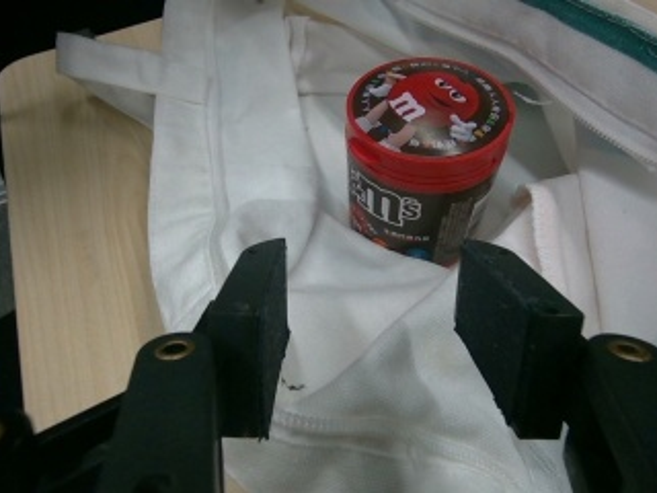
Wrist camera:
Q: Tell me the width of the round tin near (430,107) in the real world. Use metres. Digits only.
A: 0.057
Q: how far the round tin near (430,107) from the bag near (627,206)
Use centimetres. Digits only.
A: 8.5
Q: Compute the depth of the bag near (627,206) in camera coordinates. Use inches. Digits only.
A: 6.7
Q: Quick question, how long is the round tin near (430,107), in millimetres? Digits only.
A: 82
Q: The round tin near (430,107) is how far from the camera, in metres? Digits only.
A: 0.167
